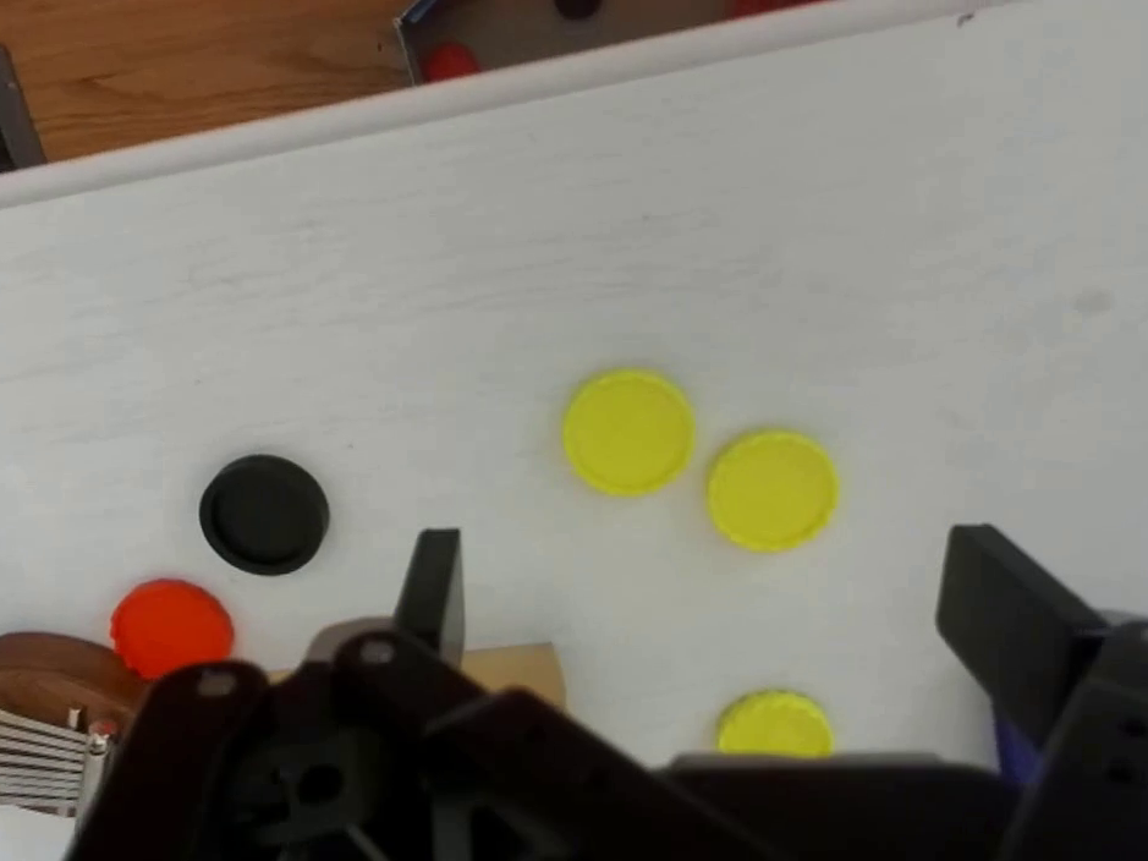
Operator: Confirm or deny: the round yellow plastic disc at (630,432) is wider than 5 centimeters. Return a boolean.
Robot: false
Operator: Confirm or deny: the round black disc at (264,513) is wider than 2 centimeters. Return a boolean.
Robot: true
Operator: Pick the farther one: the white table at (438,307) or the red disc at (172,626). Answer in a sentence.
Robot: The red disc is farther.
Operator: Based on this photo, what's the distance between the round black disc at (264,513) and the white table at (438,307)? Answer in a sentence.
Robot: It comes to 7.1 centimeters.
